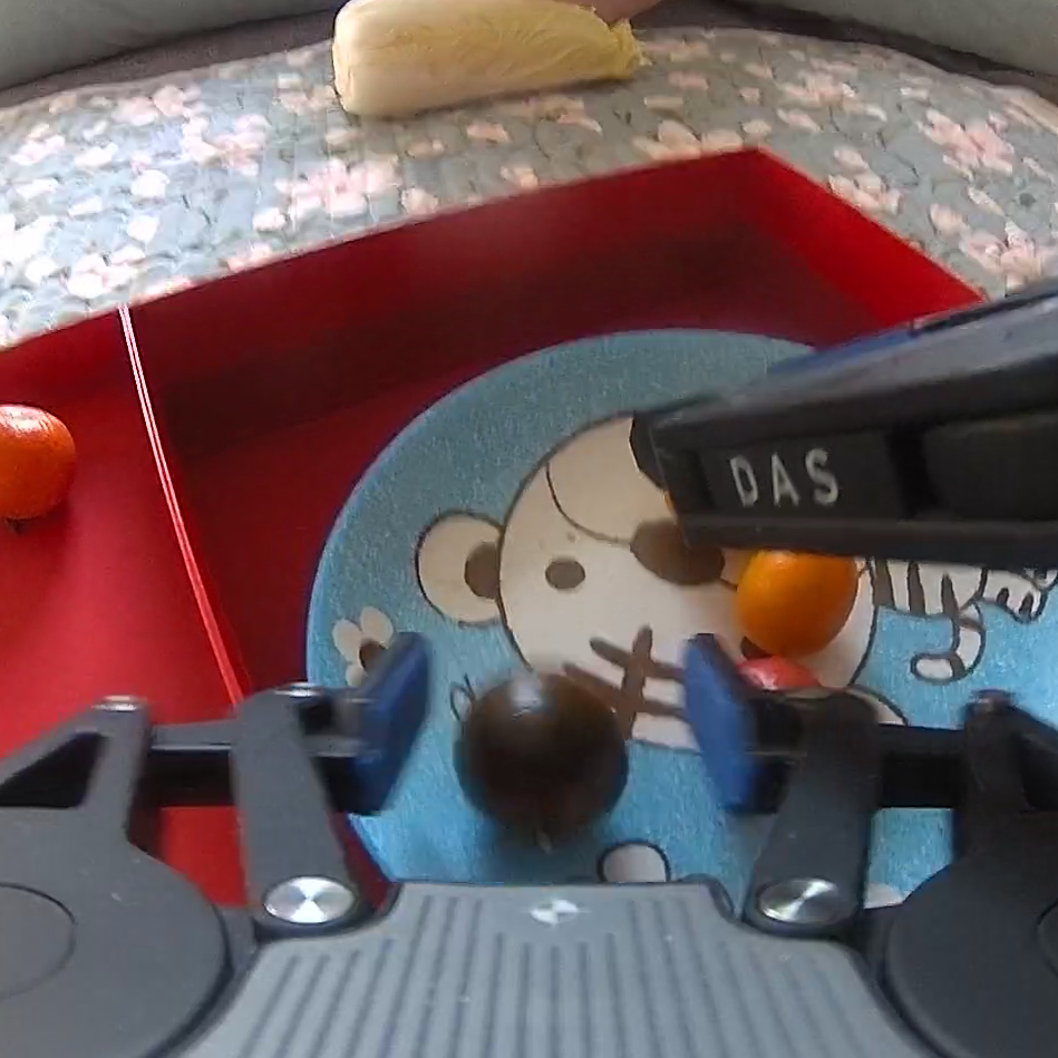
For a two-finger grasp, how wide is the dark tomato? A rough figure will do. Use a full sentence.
In reality, the dark tomato is 3 cm wide.
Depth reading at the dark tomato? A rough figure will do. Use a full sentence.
Measured from the camera, the dark tomato is 13 cm away.
